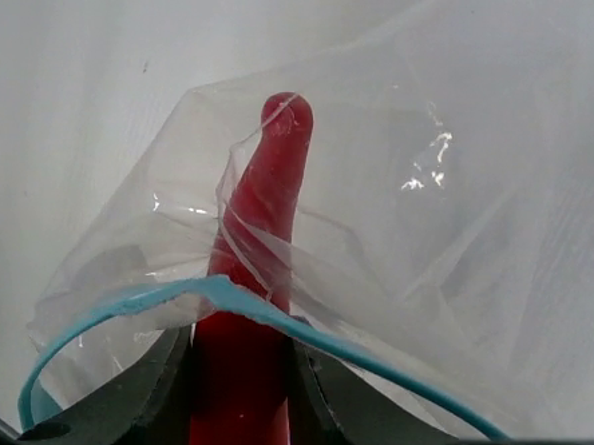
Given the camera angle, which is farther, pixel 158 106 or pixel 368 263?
pixel 158 106

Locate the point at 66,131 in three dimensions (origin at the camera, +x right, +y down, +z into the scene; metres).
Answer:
(-0.141, -0.056, 0.314)

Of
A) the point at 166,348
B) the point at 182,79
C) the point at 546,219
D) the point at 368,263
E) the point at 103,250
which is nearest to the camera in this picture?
the point at 166,348

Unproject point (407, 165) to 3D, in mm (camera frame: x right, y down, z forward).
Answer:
(47, -25, 234)

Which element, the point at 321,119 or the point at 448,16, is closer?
the point at 448,16

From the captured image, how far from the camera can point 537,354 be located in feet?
0.714

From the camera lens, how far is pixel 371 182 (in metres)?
0.241

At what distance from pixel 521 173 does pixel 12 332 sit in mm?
333

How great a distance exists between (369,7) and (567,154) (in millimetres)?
102

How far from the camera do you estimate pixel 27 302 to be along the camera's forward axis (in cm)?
34.2

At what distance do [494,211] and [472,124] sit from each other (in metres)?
0.037

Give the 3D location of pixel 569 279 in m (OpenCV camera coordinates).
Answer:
(0.106, 0.023, 0.212)

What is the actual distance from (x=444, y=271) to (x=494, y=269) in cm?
2.0

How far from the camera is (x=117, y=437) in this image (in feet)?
0.210

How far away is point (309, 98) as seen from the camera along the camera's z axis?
0.249 metres

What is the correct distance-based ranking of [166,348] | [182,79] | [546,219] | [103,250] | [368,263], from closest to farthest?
1. [166,348]
2. [546,219]
3. [368,263]
4. [182,79]
5. [103,250]

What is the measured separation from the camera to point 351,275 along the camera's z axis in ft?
0.792

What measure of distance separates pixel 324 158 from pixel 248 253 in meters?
0.127

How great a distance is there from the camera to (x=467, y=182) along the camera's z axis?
22.4 cm

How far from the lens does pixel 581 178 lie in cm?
20.8

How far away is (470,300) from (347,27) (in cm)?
13.1

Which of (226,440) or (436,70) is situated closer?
(226,440)

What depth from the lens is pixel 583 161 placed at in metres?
0.207
